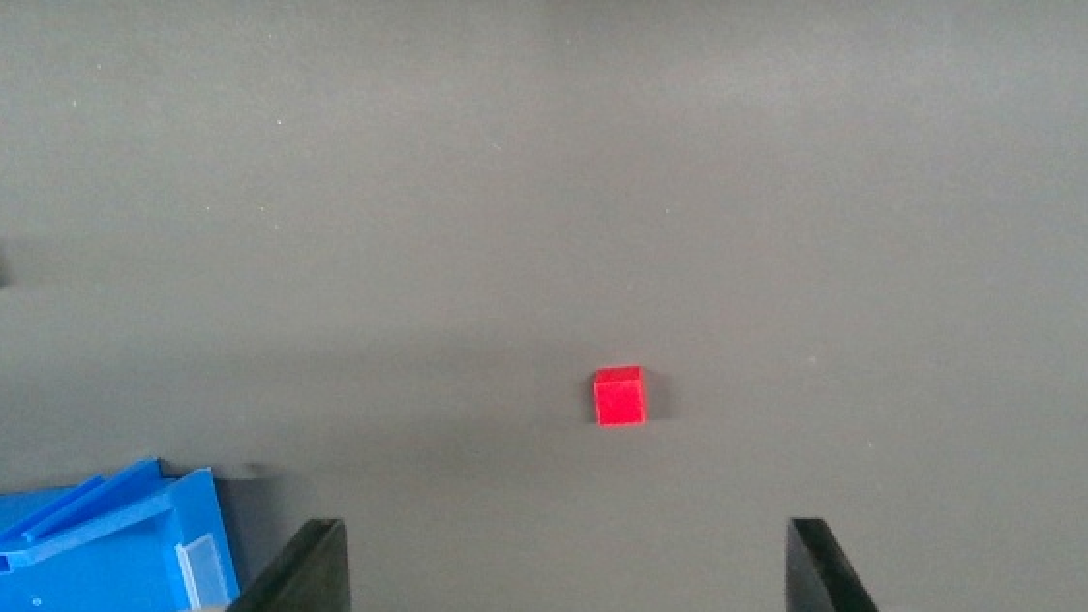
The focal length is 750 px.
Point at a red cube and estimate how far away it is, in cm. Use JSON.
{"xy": [620, 394], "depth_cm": 56.9}
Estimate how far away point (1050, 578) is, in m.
0.617
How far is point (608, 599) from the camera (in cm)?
64.1
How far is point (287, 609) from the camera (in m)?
0.124
